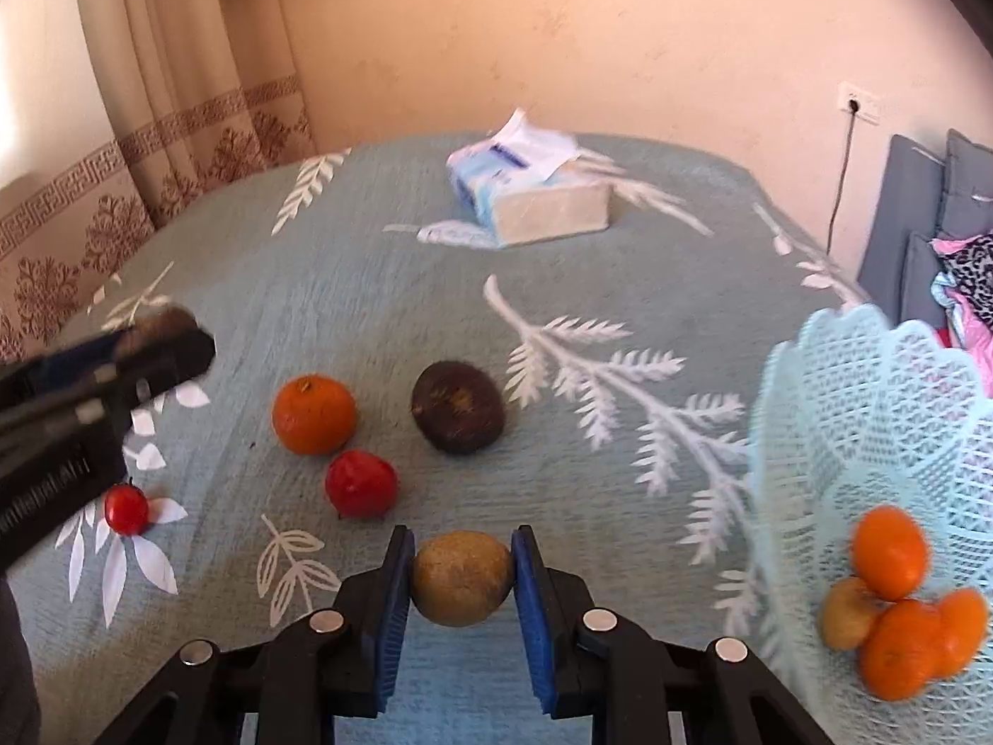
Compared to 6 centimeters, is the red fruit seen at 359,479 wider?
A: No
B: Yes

A

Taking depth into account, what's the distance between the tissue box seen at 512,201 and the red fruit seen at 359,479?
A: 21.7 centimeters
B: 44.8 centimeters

A

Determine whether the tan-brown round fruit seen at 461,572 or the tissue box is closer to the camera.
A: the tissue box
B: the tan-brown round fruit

B

